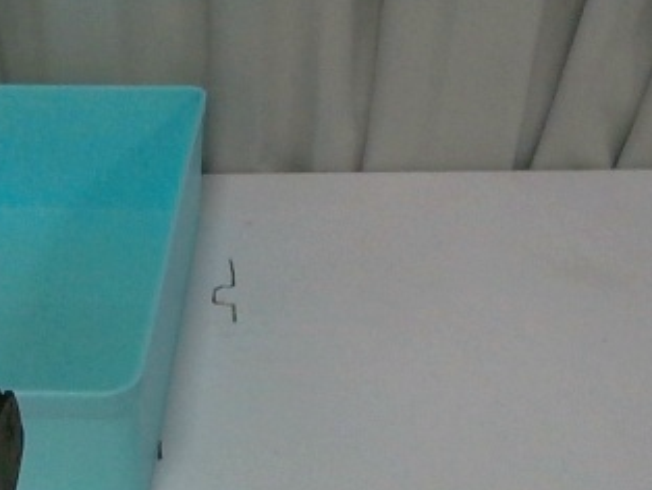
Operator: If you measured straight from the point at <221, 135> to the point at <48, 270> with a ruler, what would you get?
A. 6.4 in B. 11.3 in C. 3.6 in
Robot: A.
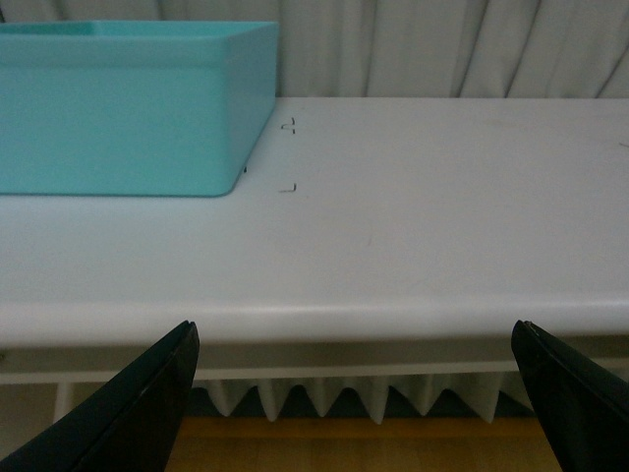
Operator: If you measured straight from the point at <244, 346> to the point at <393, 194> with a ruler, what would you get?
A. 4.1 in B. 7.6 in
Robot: B.
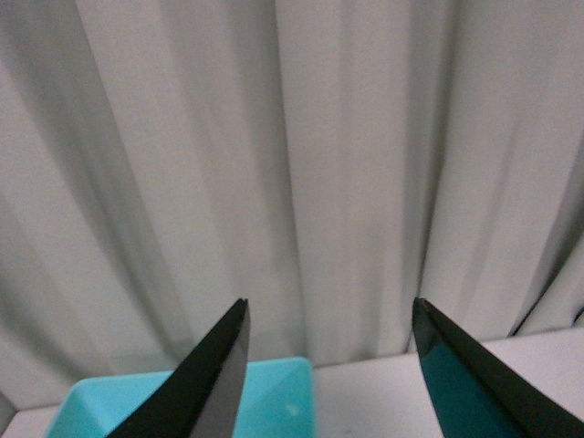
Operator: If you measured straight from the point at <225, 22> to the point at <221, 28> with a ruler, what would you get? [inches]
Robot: 0.2 in
